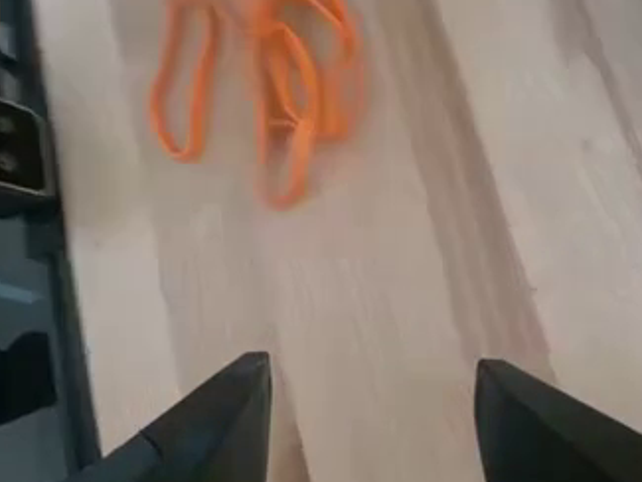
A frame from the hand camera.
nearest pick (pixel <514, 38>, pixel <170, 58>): pixel <514, 38>
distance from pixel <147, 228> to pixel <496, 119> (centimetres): 15
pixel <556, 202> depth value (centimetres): 22
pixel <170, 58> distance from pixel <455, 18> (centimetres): 12
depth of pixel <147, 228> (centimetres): 28
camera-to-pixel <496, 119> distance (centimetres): 23
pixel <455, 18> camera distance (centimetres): 24
